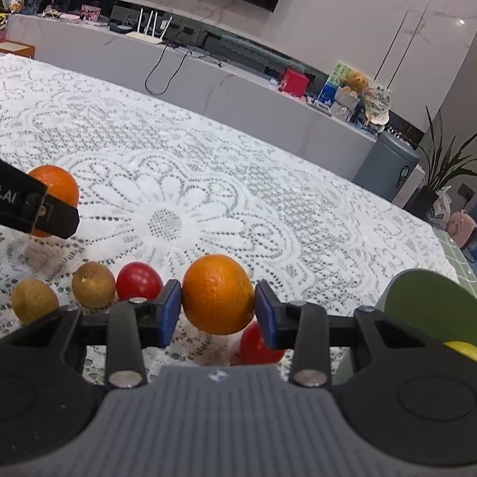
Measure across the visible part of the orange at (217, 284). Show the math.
True size: about 3.8 cm
Opposite edges: (217, 254), (217, 334)
Size in the image = 334 - 254 = 80 px
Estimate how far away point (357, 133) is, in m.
1.546
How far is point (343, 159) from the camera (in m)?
1.637
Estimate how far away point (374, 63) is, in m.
1.555
